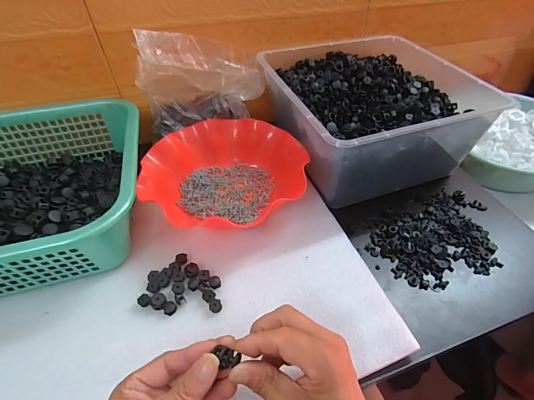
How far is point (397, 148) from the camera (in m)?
0.465
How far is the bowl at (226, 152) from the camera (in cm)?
46.0
